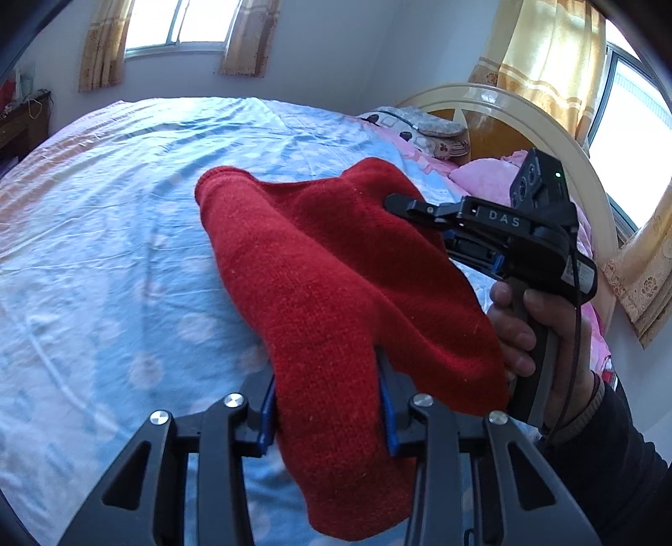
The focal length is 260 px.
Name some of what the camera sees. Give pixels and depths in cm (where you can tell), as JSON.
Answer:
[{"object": "wooden headboard", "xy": [525, 126]}, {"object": "red knitted woollen garment", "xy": [336, 294], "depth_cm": 10.0}]

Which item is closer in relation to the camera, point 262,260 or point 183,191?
point 262,260

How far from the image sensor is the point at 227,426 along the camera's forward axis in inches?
2.48

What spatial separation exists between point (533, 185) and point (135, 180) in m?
0.423

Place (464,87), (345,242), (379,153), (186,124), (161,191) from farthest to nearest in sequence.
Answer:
(464,87) → (379,153) → (186,124) → (161,191) → (345,242)

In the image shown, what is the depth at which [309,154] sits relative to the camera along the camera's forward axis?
446 mm

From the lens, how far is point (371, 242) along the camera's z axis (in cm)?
15.2

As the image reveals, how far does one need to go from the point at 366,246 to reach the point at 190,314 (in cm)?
12.4

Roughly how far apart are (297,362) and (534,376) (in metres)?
0.164

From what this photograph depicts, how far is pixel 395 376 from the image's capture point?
0.088 metres

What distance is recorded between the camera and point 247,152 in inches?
15.04

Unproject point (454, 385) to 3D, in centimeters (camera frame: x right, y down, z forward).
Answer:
(7.1, 5.6, 12.4)

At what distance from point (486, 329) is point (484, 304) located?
168 mm

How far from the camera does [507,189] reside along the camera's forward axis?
619 mm

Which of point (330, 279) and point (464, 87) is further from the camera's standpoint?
point (464, 87)

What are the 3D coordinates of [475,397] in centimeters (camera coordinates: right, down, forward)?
(8.8, 6.7, 12.4)

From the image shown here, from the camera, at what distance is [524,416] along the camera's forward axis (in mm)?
127

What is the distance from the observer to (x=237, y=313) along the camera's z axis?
0.553 ft
